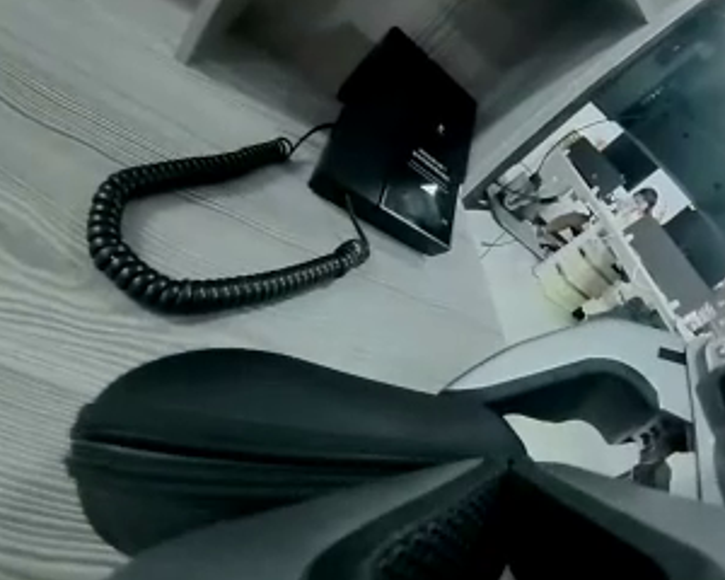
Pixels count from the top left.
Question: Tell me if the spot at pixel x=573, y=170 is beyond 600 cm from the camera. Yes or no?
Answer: no

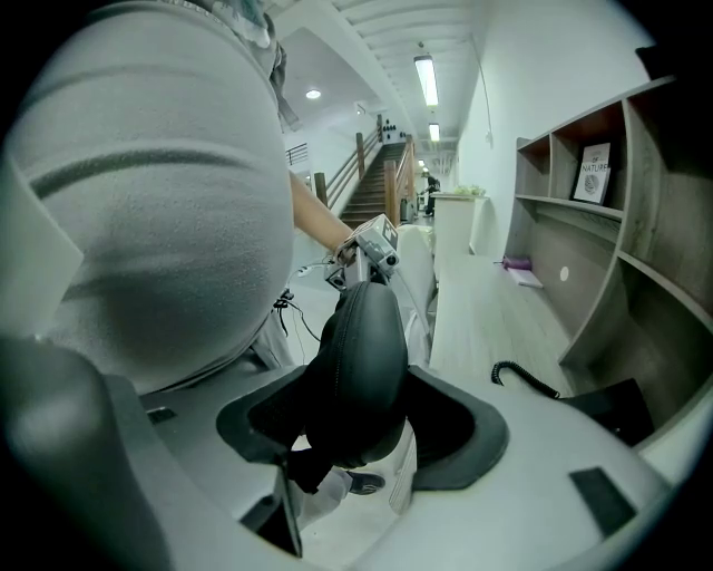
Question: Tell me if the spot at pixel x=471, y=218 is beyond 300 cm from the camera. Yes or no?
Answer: no

